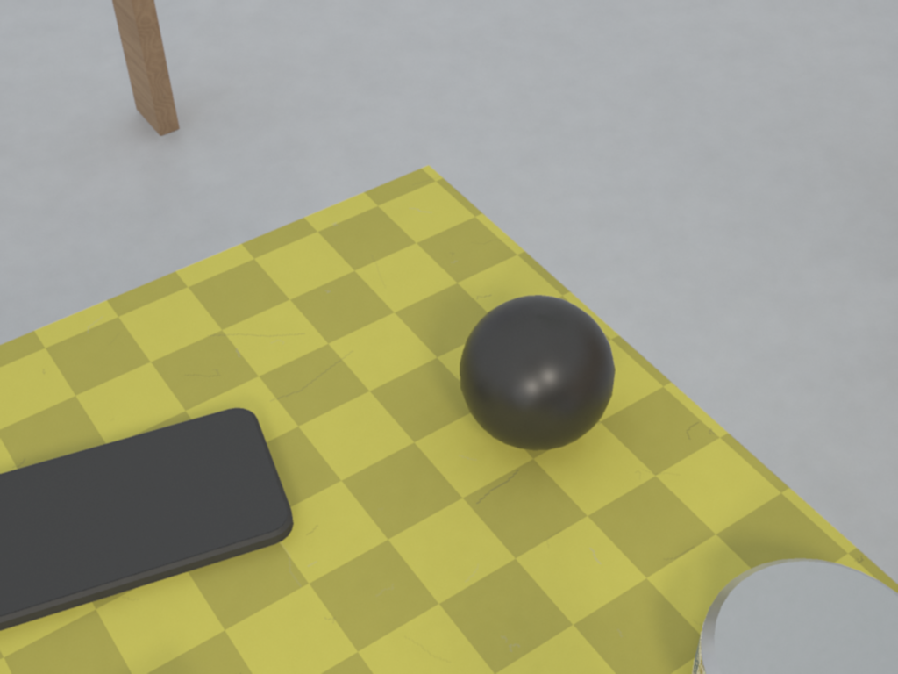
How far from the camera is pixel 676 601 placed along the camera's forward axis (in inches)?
19.14

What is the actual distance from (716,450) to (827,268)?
1325mm

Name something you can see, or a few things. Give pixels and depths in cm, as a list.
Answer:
- ball [537,372]: 49.6 cm

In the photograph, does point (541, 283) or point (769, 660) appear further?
point (541, 283)

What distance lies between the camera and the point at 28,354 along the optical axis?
23.11 inches

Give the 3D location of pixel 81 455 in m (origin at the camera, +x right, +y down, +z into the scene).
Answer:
(-0.159, 0.051, 0.531)

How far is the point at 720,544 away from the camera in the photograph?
1.658 ft

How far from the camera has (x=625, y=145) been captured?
200.1 cm

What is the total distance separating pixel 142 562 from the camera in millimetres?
492

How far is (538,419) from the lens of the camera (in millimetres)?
501

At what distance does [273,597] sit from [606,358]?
0.547 ft

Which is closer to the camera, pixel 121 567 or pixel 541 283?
pixel 121 567

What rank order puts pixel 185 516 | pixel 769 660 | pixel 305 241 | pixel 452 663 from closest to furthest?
pixel 769 660, pixel 452 663, pixel 185 516, pixel 305 241

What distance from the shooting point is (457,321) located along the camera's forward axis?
0.60 m

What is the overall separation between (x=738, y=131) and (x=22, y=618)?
1735 millimetres

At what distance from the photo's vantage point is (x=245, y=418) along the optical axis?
21.49 inches

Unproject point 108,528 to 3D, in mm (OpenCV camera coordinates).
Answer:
(-140, 78, 504)

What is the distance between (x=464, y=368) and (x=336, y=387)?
0.258 feet
